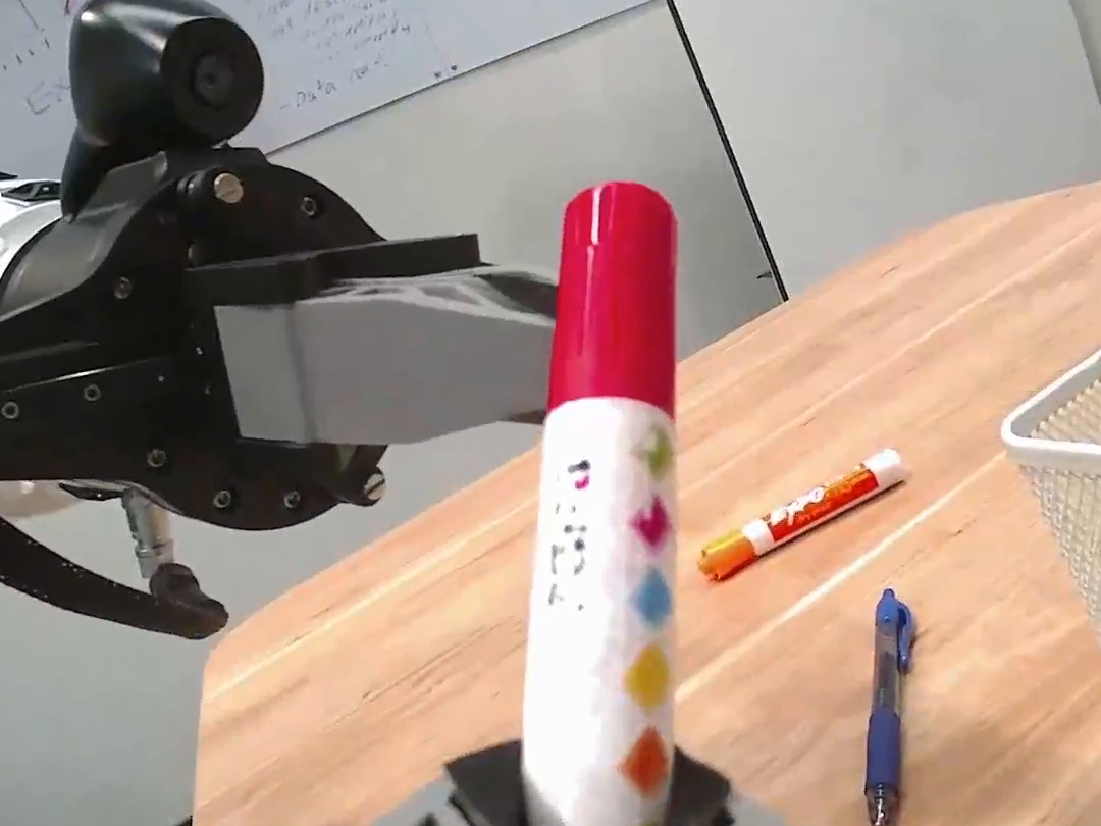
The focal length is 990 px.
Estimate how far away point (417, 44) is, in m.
2.011
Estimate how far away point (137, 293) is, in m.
0.190
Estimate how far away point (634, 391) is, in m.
0.122
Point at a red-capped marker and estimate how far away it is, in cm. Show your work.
Location: (605, 545)
Endpoints: (520, 758), (676, 758)
Apparent span = 676 - 520 = 156 px
Real span ≈ 1.8 cm
Depth = focal length × real span / apparent span = 990 × 1.8 / 156 = 11.4 cm
